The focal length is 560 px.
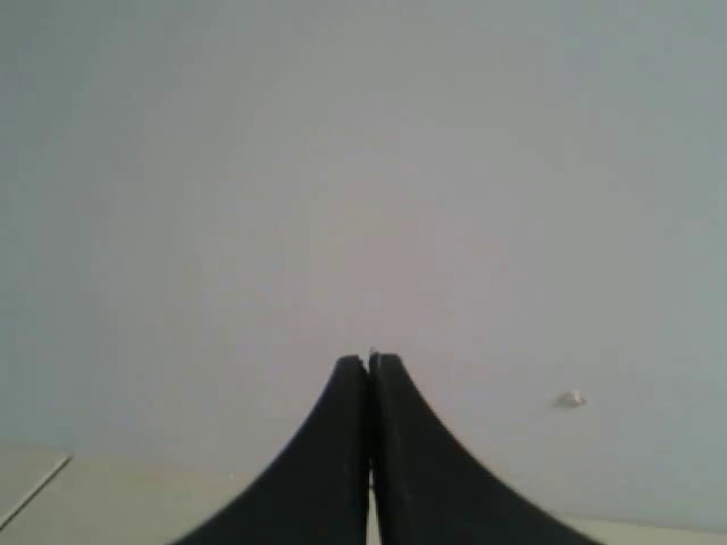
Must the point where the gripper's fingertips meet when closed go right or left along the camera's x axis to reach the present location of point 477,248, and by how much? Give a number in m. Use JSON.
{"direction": "right", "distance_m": 0.105}

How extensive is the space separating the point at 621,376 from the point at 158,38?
1.718 feet

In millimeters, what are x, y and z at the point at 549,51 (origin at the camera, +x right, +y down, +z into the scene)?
(155, -161, 465)

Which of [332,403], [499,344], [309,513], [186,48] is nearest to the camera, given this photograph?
[309,513]

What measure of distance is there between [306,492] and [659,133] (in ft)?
1.63

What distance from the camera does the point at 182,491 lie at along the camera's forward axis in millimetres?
578

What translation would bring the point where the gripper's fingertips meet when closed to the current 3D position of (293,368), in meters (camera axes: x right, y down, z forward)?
(-0.069, 0.090, 0.441)

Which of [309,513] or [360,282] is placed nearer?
[309,513]

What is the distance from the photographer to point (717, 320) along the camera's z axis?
51.6cm

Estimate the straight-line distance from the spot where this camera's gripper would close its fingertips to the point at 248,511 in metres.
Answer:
0.06

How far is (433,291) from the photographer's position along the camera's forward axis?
529 millimetres

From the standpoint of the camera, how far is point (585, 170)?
1.603ft

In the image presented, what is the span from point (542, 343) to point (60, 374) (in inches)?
19.25

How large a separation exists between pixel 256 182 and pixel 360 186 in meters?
0.10

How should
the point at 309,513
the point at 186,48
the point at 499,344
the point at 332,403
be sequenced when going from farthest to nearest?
the point at 499,344 → the point at 186,48 → the point at 332,403 → the point at 309,513

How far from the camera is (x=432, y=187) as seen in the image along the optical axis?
503 mm

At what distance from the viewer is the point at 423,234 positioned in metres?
0.51

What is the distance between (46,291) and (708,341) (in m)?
0.64

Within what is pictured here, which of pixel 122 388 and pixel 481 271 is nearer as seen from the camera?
pixel 481 271

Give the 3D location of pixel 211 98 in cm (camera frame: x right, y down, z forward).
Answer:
(-13.2, -13.2, 49.7)

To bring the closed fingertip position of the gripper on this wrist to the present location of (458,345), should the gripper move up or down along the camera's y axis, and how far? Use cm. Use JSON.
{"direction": "down", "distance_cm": 6.4}

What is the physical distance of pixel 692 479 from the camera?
560 mm

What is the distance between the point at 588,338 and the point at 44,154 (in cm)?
53.6

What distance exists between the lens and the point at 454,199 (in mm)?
503

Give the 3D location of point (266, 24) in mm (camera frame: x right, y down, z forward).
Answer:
(-80, -189, 476)

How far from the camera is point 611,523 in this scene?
1.894ft

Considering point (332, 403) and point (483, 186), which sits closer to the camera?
point (332, 403)
